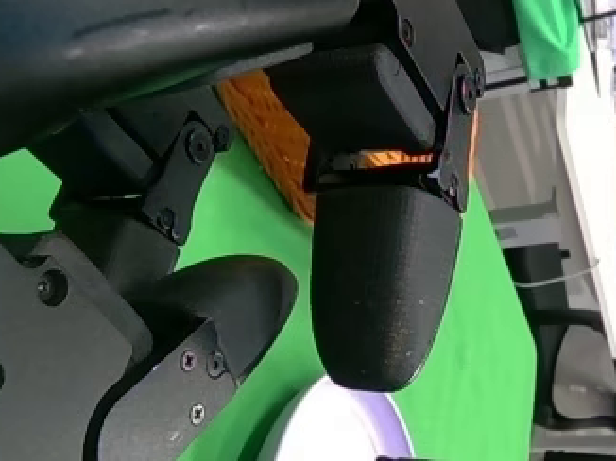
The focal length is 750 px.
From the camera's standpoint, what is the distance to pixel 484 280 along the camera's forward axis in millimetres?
769

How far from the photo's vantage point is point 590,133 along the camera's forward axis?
1.366m

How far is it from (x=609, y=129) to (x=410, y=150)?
171.4cm

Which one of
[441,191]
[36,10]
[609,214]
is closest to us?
[36,10]

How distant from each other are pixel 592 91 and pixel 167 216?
1.455 meters

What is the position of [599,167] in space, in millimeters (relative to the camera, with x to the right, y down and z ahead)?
(585, -127, 1437)

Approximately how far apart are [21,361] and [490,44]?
1.044 meters

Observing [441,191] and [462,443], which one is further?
[462,443]

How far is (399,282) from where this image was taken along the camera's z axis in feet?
0.397

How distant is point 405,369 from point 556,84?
103.7cm

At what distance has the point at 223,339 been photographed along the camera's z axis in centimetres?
12.2

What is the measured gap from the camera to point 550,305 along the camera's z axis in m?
1.819

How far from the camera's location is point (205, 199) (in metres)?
0.376

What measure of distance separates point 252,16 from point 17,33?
25mm

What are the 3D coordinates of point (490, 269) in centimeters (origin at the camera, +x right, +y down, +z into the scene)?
(19.8, 4.2, 78.9)

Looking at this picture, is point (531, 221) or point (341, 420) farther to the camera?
point (531, 221)

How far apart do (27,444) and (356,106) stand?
0.220 ft

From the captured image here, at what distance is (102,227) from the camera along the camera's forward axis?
13.4 cm

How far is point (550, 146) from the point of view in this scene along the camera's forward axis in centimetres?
119.7

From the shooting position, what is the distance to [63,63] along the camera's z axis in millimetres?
65

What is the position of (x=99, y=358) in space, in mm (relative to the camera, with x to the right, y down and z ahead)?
(-26, 16, 98)

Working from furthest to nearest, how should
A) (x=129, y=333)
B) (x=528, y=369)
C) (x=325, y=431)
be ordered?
(x=528, y=369) > (x=325, y=431) > (x=129, y=333)

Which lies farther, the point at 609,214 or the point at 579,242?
the point at 609,214
